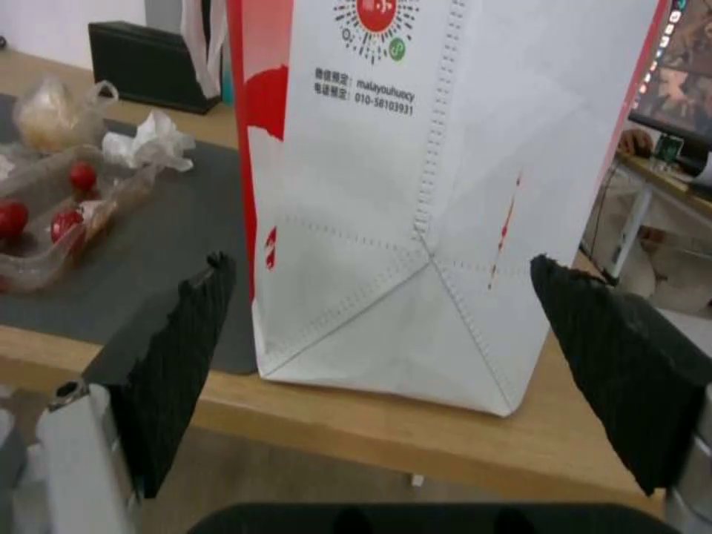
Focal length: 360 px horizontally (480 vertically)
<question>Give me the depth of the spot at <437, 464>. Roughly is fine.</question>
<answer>I'd say 0.24 meters.</answer>
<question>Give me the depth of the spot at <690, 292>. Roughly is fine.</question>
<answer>I'd say 1.40 meters.</answer>
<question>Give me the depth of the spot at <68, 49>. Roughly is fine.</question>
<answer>I'd say 0.82 meters.</answer>
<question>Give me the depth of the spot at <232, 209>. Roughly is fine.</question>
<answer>I'd say 0.46 meters.</answer>
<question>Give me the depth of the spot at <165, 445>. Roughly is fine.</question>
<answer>I'd say 0.08 meters.</answer>
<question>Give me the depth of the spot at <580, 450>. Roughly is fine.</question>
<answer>I'd say 0.26 meters.</answer>
